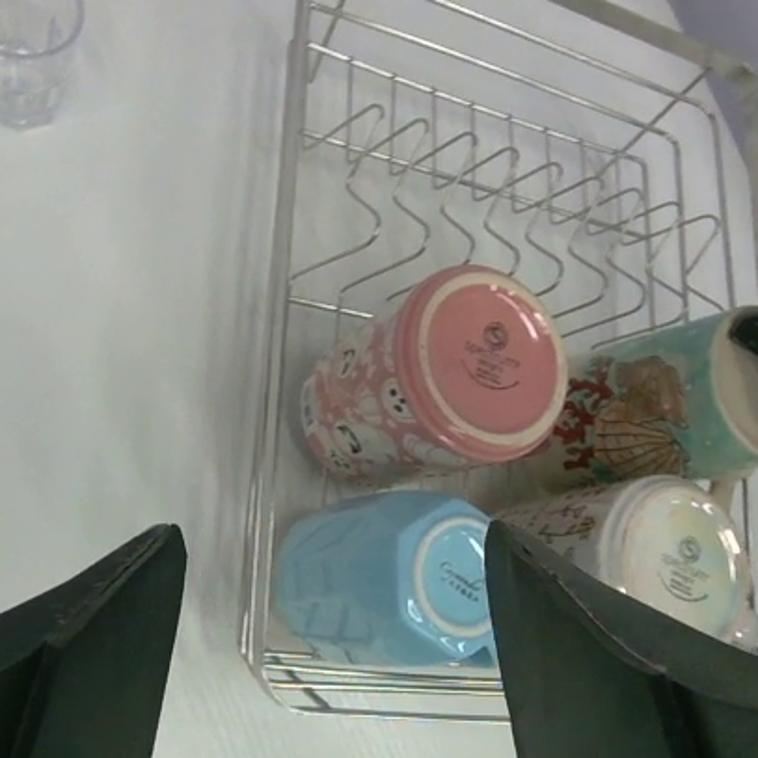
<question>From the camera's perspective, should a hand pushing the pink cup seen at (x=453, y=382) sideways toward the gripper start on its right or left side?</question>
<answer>right</answer>
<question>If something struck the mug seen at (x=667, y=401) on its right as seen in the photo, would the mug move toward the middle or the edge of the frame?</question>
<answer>the middle</answer>
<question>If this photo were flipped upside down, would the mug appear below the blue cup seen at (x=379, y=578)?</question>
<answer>yes</answer>
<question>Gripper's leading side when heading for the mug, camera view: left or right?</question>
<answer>right</answer>
